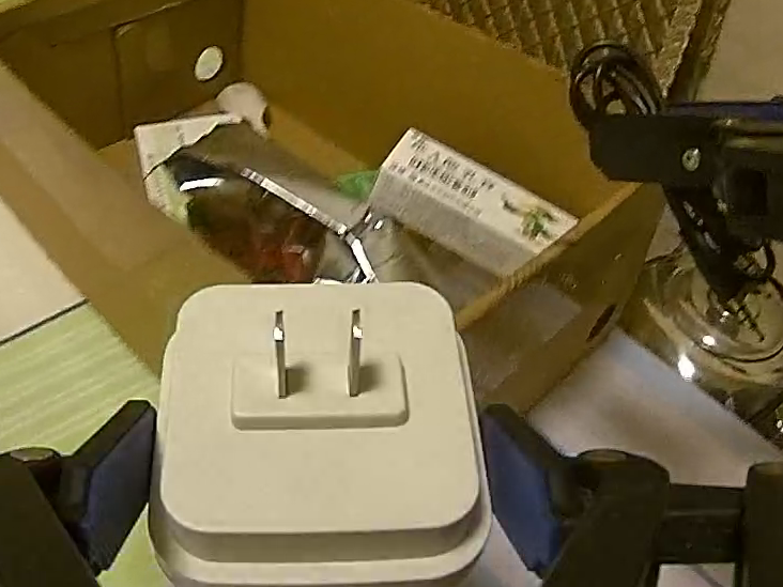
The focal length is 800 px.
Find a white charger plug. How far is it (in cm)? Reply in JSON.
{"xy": [322, 433], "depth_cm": 13.2}
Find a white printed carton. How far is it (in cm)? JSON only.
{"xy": [477, 203], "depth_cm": 39.8}
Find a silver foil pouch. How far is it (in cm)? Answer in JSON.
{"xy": [263, 209], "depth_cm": 35.3}
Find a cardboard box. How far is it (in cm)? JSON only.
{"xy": [60, 176], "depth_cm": 36.8}
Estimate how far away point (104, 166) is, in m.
0.32
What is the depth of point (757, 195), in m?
0.16
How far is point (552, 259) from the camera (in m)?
0.29
